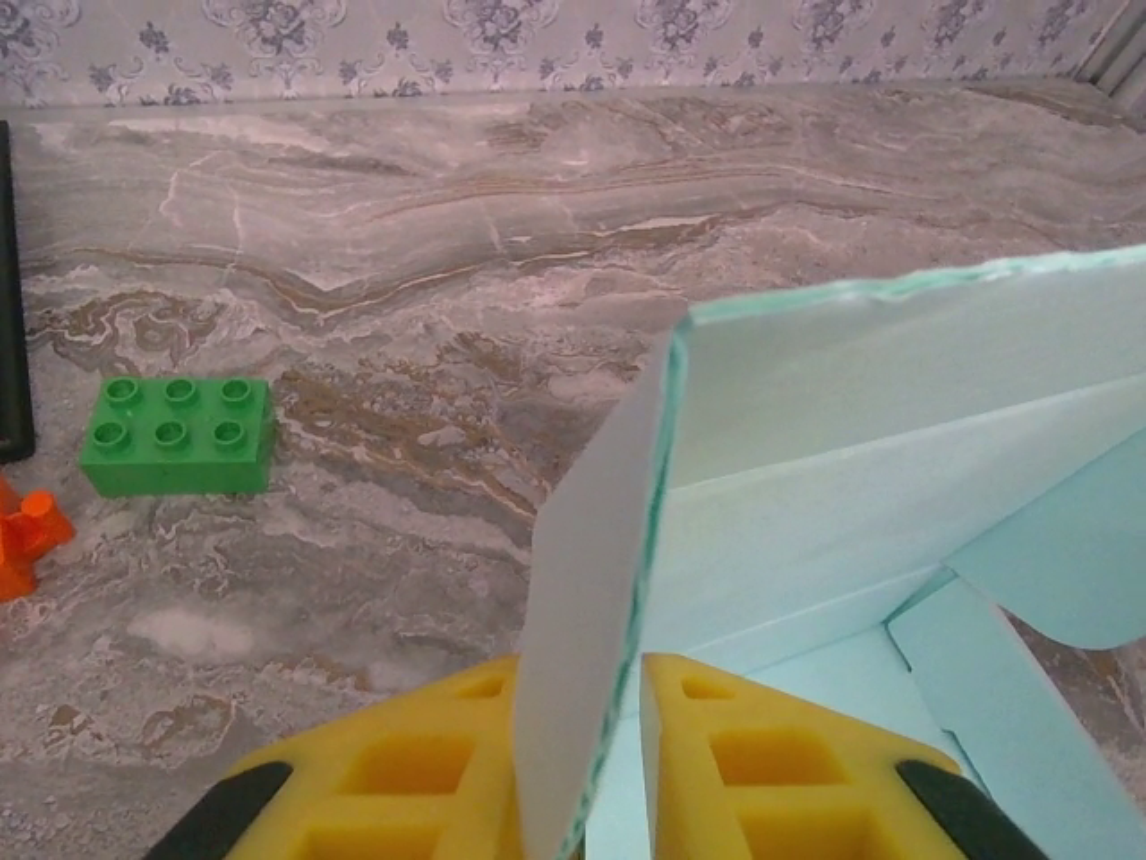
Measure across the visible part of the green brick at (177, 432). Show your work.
Actual size ≈ 3.6 cm
Endpoints: (177, 378), (177, 493)
Size in the image = 493 − 378 = 115 px
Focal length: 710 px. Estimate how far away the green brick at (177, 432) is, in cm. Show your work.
Distance = focal length × actual size ÷ size in the image = 710 × 3.6 ÷ 115 = 22.2 cm
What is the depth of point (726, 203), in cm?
36.5
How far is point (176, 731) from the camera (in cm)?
18.2
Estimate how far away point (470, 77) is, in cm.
40.2
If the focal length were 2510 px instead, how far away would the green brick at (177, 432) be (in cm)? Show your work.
Distance = focal length × actual size ÷ size in the image = 2510 × 3.6 ÷ 115 = 78.6 cm
